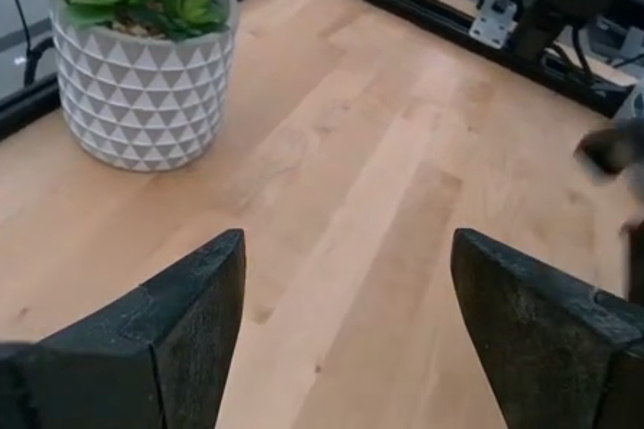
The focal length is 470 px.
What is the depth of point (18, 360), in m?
0.04
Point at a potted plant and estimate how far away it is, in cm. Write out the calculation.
Position in the image: (145, 7)
Endpoints: (56, 46), (234, 38)
Size in the image = √((234 − 56)² + (46 − 38)²) = 178 px
Physical size ≈ 12.0 cm
Distance from the camera = focal length × physical size ÷ size in the image = 470 × 12.0 ÷ 178 = 31.7 cm
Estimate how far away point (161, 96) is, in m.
0.33
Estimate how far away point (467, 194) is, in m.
0.47
